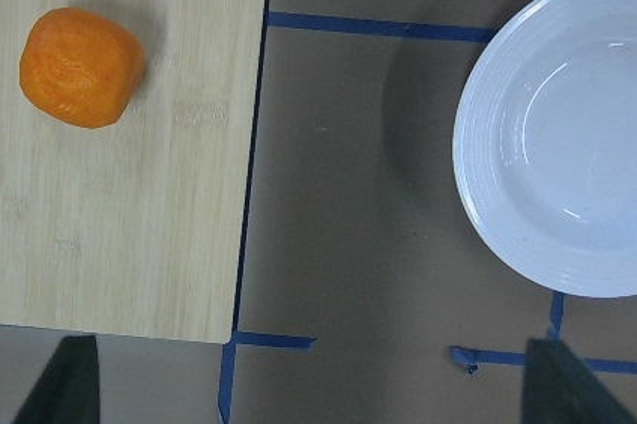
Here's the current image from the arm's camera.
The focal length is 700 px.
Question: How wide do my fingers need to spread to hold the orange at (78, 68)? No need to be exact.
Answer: ~0.07 meters.

